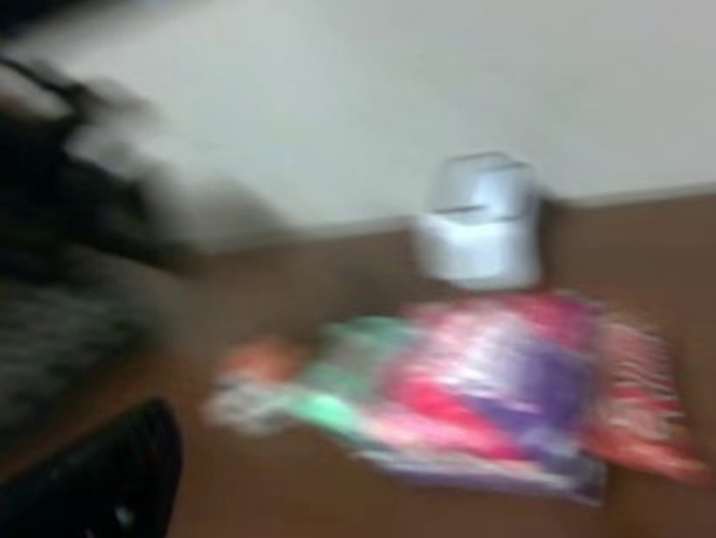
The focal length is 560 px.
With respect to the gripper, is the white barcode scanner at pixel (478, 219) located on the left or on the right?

right

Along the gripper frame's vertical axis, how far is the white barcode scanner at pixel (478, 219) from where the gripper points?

5.3 in down

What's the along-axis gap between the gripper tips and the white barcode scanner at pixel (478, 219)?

15.7 in

